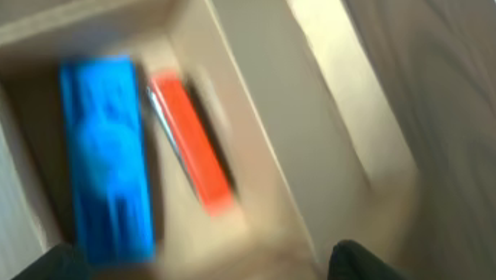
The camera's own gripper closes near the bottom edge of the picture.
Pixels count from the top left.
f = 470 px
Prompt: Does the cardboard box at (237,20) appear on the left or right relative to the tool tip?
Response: right

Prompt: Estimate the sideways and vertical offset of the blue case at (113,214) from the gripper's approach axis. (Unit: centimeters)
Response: 6.7 left and 13.5 down

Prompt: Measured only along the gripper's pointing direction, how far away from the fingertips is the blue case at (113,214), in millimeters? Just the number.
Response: 195

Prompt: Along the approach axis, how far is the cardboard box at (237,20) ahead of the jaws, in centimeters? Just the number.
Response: 23.0

